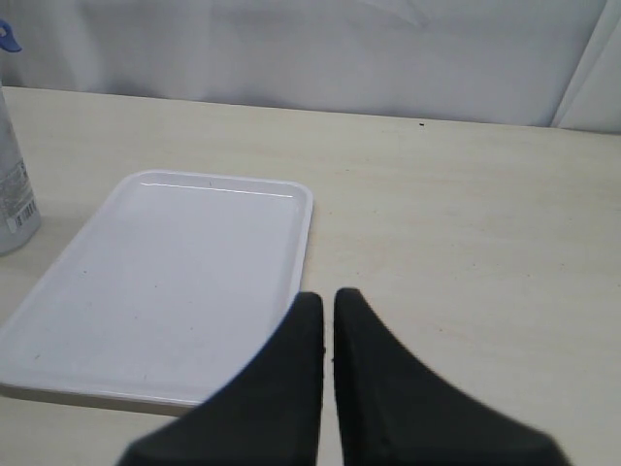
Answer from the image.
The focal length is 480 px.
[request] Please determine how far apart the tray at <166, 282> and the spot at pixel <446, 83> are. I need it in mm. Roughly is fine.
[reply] 467 millimetres.
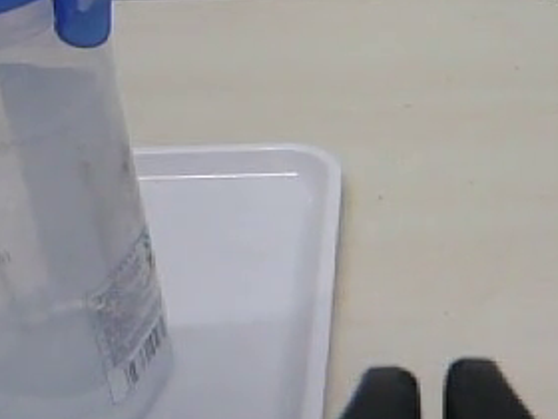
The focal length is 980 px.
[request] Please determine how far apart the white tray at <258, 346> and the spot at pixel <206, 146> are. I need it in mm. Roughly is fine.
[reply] 144 millimetres.
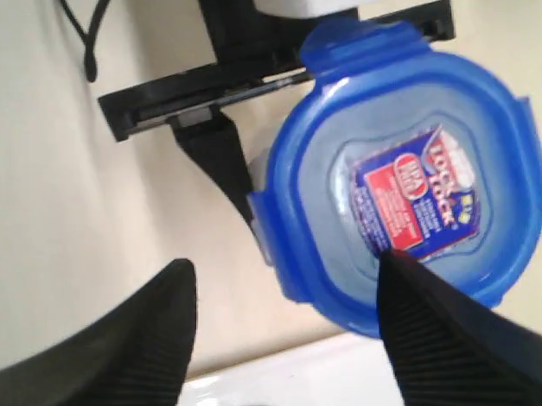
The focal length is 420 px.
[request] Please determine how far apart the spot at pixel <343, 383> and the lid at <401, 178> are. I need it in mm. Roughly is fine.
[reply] 250 millimetres.
